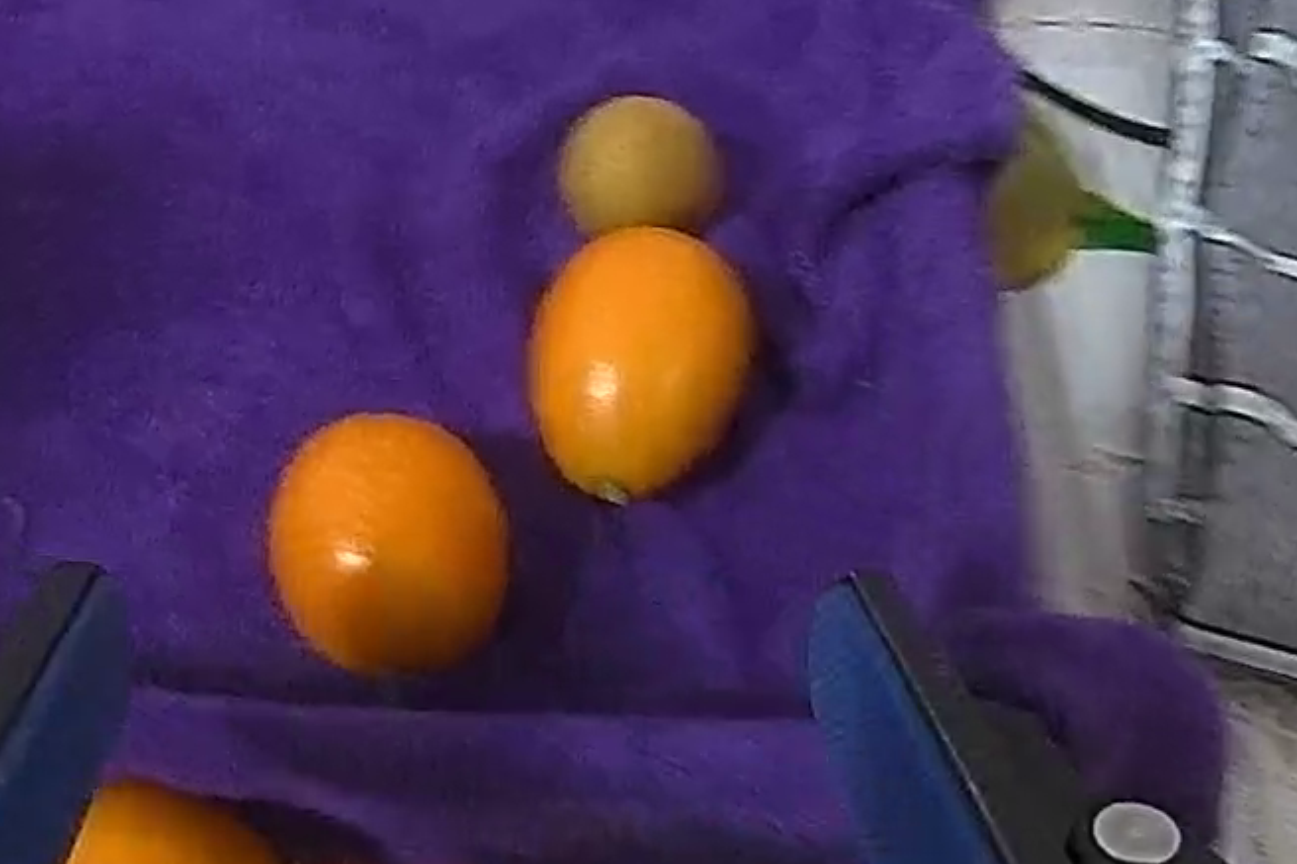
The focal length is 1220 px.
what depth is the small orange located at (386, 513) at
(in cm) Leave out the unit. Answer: 15.6
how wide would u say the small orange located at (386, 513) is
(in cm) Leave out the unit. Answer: 3.2
